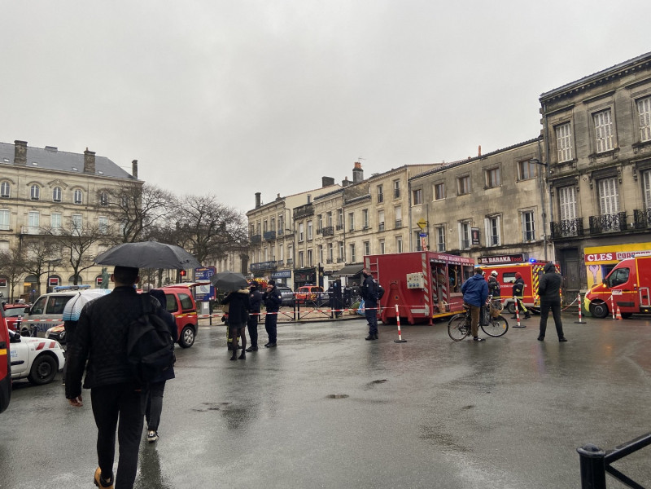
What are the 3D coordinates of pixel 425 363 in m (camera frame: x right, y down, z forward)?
(1.98, 2.36, 9.62)

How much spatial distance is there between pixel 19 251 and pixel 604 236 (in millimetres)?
46938

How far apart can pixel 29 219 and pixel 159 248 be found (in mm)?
75004

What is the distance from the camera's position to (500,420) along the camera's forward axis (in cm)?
553

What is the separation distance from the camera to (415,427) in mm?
5395

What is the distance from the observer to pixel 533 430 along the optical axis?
5.14 m

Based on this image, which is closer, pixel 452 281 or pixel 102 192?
pixel 452 281

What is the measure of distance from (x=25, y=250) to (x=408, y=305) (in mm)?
41694

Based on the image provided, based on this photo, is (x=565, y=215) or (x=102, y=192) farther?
(x=102, y=192)

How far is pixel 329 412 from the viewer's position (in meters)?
6.11

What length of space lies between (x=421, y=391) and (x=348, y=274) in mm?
32168

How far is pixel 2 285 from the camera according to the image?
57938mm

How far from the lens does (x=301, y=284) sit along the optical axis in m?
54.9

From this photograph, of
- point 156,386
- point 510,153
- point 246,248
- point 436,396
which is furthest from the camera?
point 246,248

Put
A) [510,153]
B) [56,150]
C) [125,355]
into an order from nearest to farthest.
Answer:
1. [125,355]
2. [510,153]
3. [56,150]

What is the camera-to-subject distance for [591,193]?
96.9 ft

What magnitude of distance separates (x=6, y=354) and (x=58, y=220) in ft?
240

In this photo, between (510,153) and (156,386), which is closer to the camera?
(156,386)

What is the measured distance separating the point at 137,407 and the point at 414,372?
6024mm

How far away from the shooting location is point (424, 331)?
16000 mm

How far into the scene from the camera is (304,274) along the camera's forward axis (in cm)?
5431

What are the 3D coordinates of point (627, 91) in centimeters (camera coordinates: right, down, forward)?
(1748, -882, 2797)

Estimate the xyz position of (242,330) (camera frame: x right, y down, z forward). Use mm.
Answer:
(-1919, 1975, 11133)
